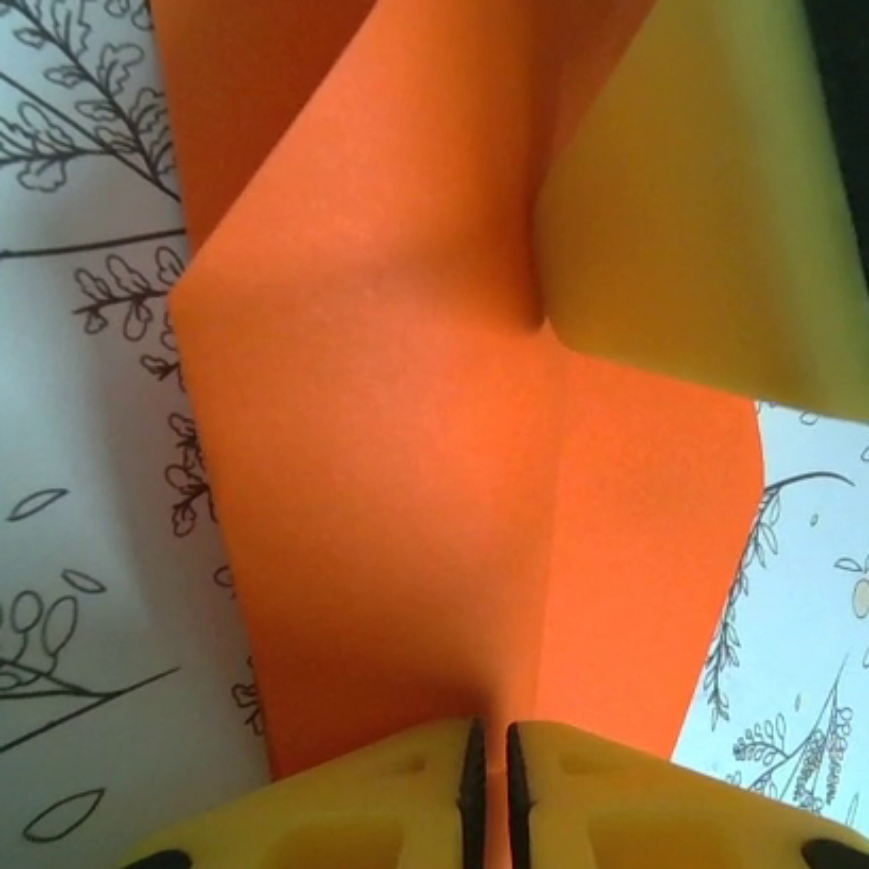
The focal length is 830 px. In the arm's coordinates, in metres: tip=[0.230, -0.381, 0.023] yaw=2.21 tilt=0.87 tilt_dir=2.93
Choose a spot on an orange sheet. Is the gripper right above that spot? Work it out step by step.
Orange sheet: at (485, 521)
Going straight down, the gripper lands at: (452, 743)
Offset right in the image ≈ -0.003 m
Offset up in the image ≈ 0.026 m
Image right, in the arm's axes = (cos(yaw), sin(yaw)) = (cos(2.21), sin(2.21)) = (-0.597, 0.803)
Image up, in the arm's axes = (-sin(yaw), cos(yaw)) = (-0.803, -0.597)
Move = offset right × image right + offset up × image up = -0.003 × (-0.597, 0.803) + 0.026 × (-0.803, -0.597) = (-0.019, -0.018) m
Target = tip + move = (0.230, -0.381) + (-0.019, -0.018) = (0.211, -0.399) m
Length of the move = √((-0.019)² + (-0.018)²) = 0.026 m
Lined up (within 0.02 m)? 0.026 ≥ 0.02, so no
